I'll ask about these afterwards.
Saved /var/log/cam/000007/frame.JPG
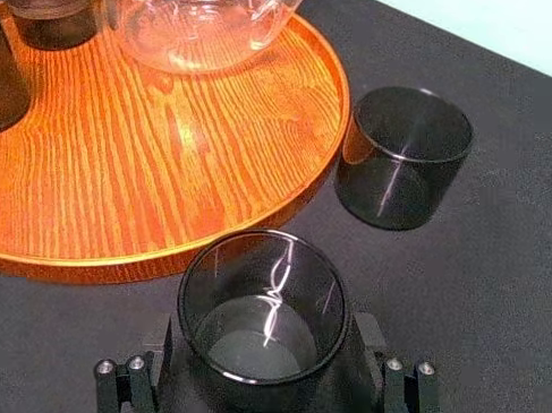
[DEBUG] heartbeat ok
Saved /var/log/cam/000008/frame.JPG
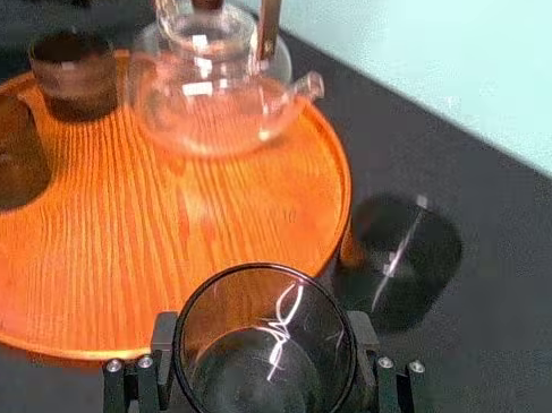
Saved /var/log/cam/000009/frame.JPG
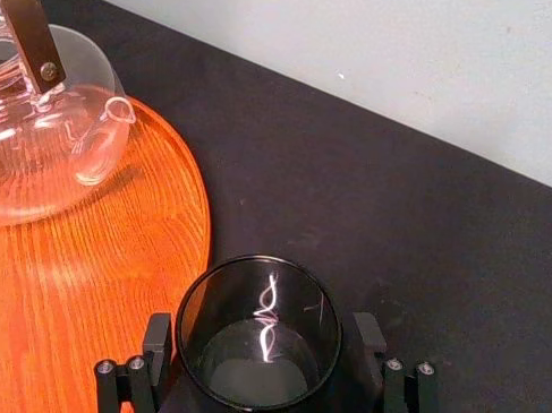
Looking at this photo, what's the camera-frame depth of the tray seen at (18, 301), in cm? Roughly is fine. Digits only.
24
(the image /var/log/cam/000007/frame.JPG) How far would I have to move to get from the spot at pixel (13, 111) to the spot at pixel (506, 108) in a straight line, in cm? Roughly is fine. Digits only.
37
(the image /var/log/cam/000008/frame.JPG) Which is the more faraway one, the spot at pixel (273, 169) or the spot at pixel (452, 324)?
spot at pixel (273, 169)
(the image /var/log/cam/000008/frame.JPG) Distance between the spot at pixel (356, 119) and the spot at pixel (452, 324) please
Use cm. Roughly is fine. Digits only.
23
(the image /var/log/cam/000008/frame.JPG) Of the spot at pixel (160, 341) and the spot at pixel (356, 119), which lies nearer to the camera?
spot at pixel (160, 341)
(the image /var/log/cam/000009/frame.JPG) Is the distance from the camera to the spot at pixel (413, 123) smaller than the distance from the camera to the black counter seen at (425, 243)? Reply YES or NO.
NO
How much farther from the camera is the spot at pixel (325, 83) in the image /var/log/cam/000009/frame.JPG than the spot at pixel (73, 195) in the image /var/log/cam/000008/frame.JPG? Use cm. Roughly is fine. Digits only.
5
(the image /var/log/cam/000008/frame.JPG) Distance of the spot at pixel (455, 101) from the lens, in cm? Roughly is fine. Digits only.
46
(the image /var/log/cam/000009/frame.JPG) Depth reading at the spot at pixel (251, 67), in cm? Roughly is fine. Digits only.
41
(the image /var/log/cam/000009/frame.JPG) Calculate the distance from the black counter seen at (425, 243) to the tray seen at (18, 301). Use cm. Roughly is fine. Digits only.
24
